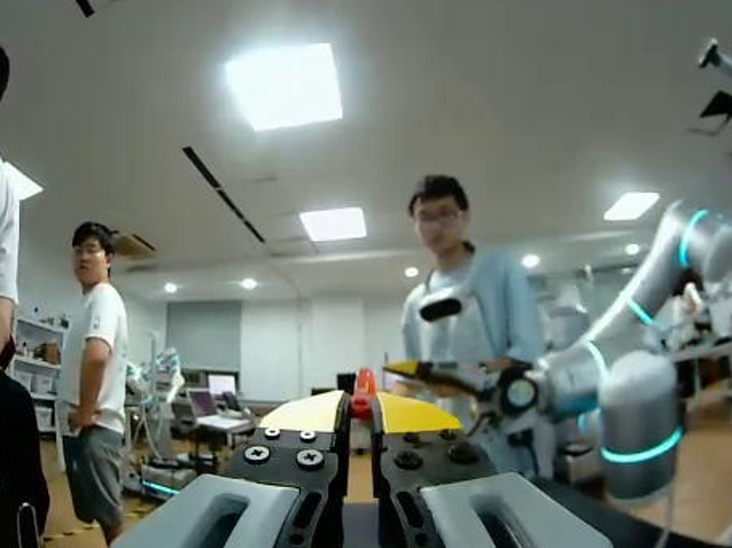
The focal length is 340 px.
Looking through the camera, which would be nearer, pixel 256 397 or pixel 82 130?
pixel 82 130

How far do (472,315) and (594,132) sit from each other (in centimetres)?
231.8

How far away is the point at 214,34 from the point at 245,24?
17.2 centimetres

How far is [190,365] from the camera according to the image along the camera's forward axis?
5.22 metres

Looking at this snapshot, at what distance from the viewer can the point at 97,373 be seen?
0.82 m

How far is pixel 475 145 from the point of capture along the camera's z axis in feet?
7.65

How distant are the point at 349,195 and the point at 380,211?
437 mm

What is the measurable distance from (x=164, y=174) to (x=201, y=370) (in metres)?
4.02

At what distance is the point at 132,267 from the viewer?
3959mm

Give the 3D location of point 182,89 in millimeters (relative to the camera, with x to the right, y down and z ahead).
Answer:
(-1084, -1064, 1575)

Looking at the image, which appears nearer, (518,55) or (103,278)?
(103,278)

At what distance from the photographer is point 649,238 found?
419.0 centimetres

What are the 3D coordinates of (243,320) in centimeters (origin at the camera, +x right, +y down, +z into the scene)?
(-200.6, 79.2, 535.2)

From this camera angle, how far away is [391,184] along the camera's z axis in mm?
2788

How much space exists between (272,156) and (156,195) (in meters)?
1.21

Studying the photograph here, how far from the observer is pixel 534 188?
294.0 centimetres

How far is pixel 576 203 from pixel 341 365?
3907 mm

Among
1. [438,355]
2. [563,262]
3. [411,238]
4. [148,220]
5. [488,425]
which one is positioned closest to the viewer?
[488,425]

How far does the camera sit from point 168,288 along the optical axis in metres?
4.68

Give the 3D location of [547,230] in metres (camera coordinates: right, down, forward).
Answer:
(2.292, -0.512, 3.849)

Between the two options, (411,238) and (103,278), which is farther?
(411,238)

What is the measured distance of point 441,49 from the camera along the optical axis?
59.52 inches

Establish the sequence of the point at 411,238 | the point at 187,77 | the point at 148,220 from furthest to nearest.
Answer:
1. the point at 411,238
2. the point at 148,220
3. the point at 187,77
